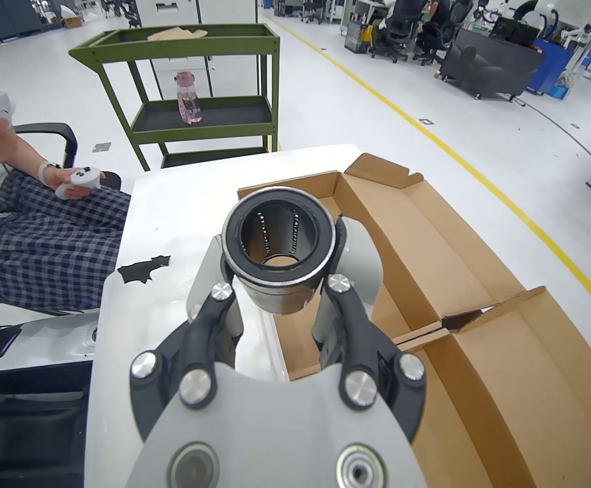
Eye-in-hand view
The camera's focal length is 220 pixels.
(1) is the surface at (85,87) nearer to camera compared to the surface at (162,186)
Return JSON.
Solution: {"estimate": false}
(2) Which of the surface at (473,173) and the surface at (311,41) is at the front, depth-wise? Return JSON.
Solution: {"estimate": "surface at (473,173)"}
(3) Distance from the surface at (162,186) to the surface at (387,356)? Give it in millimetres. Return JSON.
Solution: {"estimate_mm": 576}
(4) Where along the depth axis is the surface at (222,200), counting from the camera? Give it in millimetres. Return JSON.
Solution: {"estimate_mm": 491}
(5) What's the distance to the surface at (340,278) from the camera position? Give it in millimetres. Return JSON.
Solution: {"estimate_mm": 92}
